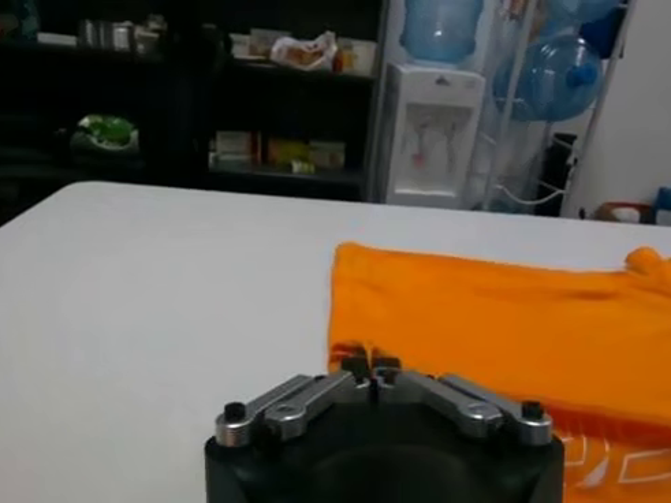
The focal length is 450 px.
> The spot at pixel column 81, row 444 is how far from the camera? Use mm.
244
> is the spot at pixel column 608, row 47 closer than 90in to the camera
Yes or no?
yes
